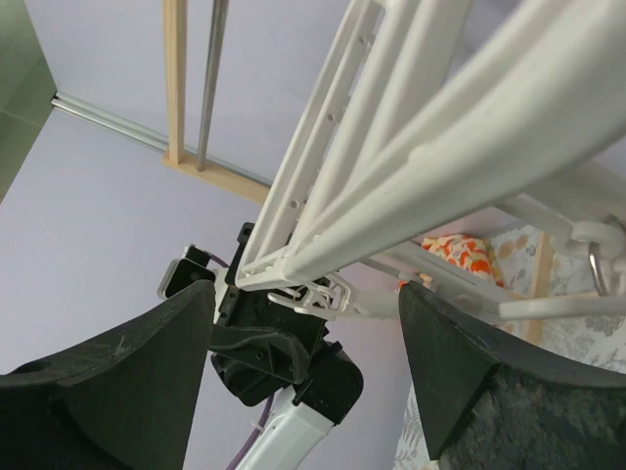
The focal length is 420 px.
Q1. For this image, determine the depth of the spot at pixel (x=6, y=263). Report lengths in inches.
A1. approx. 31.9 inches

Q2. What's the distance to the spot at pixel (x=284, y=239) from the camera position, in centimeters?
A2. approx. 34.4 centimeters

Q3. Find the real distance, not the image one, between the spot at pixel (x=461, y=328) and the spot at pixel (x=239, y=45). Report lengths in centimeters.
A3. approx. 61.7 centimeters

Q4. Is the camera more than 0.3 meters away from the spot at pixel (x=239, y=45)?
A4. yes

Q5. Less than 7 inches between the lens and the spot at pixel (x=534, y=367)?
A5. yes

